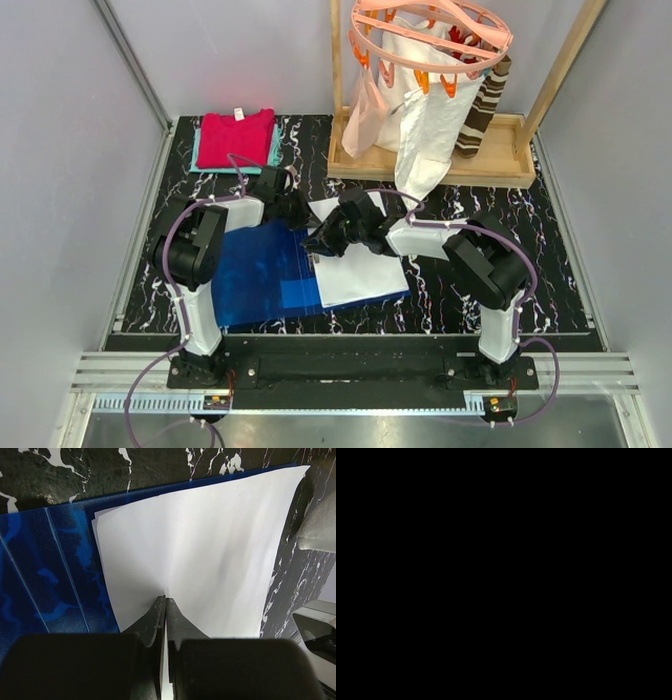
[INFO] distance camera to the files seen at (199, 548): 15.6 cm
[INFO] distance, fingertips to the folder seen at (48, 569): 8.0 cm
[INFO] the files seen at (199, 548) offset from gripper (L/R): Right 2.5 cm
